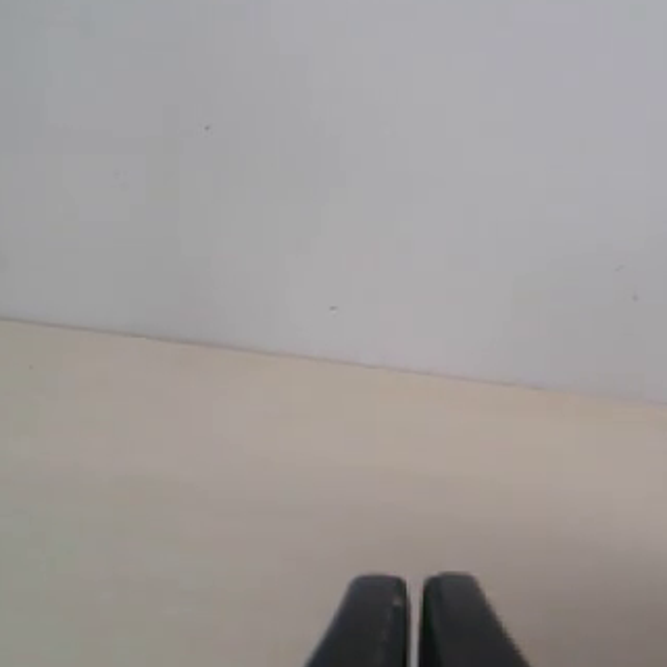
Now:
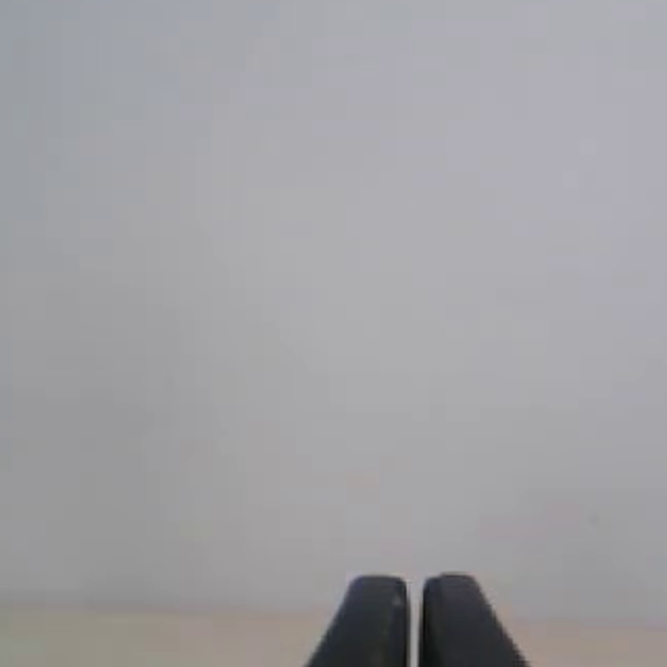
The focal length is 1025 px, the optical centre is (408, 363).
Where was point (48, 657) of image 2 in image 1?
[86, 396]
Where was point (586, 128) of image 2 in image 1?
out of view
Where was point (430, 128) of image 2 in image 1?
out of view
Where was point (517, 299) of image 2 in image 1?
[587, 71]
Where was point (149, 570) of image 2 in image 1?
[186, 323]
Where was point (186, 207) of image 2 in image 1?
out of view
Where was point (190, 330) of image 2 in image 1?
[238, 77]
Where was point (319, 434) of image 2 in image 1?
[365, 201]
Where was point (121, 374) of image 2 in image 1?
[165, 119]
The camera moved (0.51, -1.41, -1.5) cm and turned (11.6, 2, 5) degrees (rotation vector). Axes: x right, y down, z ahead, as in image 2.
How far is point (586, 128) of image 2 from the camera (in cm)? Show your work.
In image 1: out of view, so can't triangulate
Estimated depth ~ 63.1 cm
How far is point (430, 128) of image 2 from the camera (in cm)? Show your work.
In image 1: out of view, so can't triangulate
Estimated depth ~ 63.7 cm
